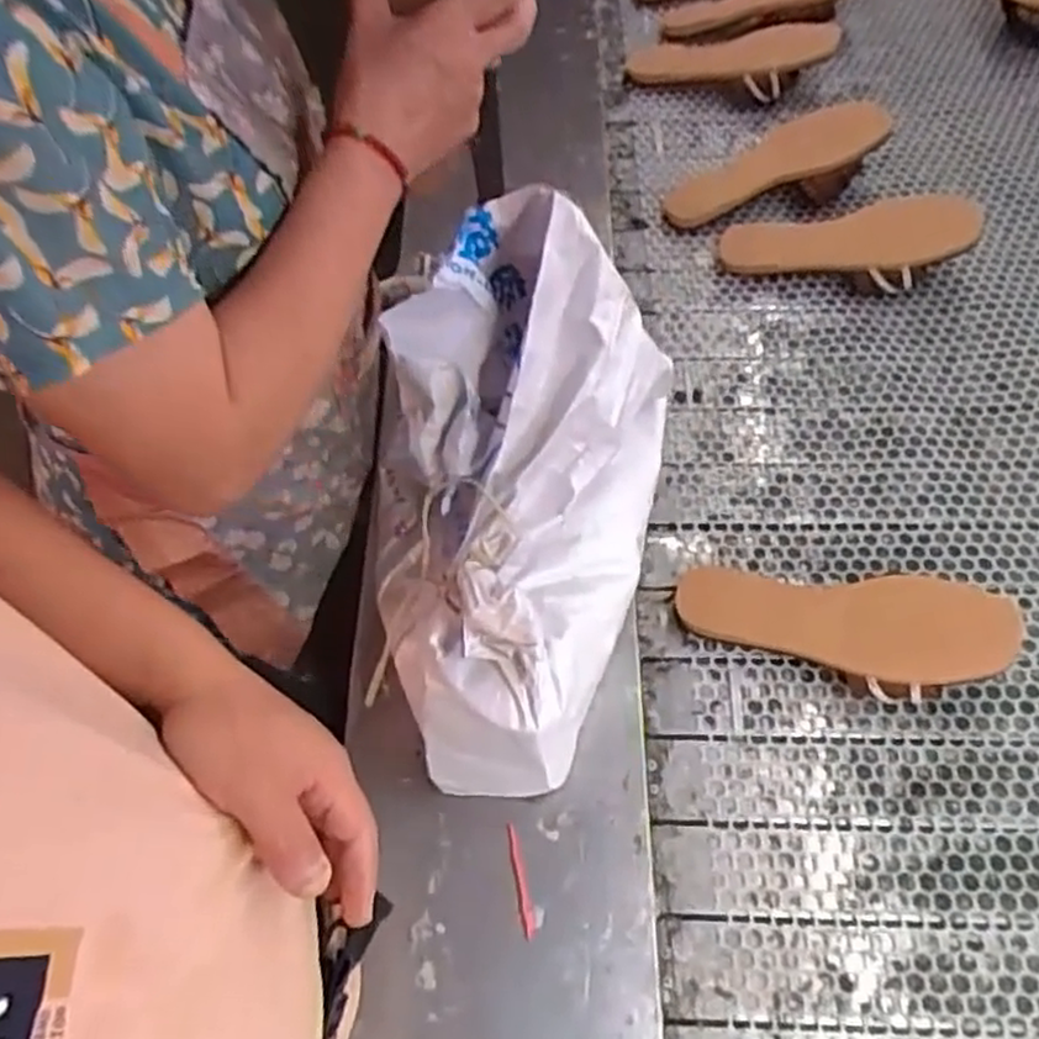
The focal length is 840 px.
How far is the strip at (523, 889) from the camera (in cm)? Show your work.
Edge pixels: (509, 823), (530, 940)
True size: about 8.6 cm
Size in pixels = sqrt((530 - 509)^2 + (940 - 823)^2) = 119 px
Depth = focal length * true size / size in pixels = 840 * 8.6 / 119 = 60.7 cm
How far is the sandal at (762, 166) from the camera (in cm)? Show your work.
Edge pixels: (661, 209), (893, 122)
True size: about 28.8 cm
Size in pixels = sqrt((893 - 661)^2 + (209 - 122)^2) = 248 px
Depth = focal length * true size / size in pixels = 840 * 28.8 / 248 = 97.5 cm
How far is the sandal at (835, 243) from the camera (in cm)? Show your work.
Edge pixels: (720, 267), (984, 222)
True size: about 29.1 cm
Size in pixels = sqrt((984 - 720)^2 + (267 - 222)^2) = 268 px
Depth = focal length * true size / size in pixels = 840 * 29.1 / 268 = 91.2 cm
